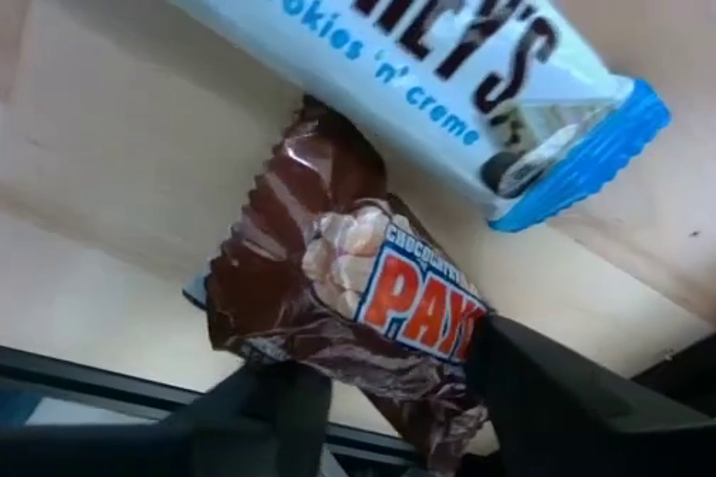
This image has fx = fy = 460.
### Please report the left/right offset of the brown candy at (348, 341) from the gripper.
Probably 0.015 metres to the left.

